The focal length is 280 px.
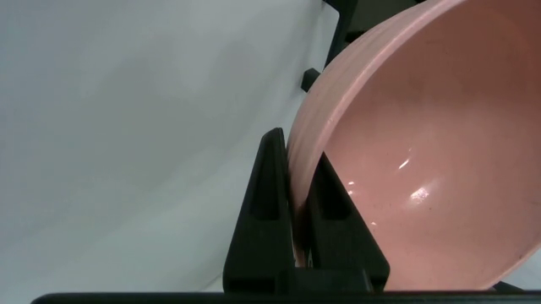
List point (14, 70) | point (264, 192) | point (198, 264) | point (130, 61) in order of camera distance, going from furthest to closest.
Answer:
point (198, 264), point (130, 61), point (14, 70), point (264, 192)

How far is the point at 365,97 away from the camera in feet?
0.437

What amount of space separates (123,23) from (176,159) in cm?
11.2

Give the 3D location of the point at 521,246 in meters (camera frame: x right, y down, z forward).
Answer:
(0.128, 0.046, 0.141)

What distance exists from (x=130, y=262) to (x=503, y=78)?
0.331 meters

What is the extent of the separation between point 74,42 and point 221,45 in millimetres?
79

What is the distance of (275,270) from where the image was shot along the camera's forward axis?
0.210 feet

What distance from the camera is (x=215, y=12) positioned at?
157 millimetres

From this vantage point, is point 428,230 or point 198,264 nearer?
point 428,230

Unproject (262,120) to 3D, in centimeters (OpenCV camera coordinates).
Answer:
(-0.7, -3.3, 26.0)

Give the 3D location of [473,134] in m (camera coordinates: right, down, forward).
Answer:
(0.109, -0.011, 0.147)

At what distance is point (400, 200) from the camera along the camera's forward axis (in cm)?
16.0

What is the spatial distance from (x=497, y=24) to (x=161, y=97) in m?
0.170

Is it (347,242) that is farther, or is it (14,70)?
(14,70)

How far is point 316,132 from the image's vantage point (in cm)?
8.1

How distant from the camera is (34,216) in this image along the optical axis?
6.88 inches

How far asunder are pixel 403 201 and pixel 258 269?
125 millimetres

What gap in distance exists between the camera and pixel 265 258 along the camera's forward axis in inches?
2.63

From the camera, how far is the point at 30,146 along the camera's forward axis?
143 mm

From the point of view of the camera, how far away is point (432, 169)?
0.158m

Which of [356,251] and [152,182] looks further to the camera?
[152,182]

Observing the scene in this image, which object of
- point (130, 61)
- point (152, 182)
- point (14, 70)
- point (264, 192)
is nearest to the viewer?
point (264, 192)

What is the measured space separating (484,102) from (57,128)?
21.9 centimetres
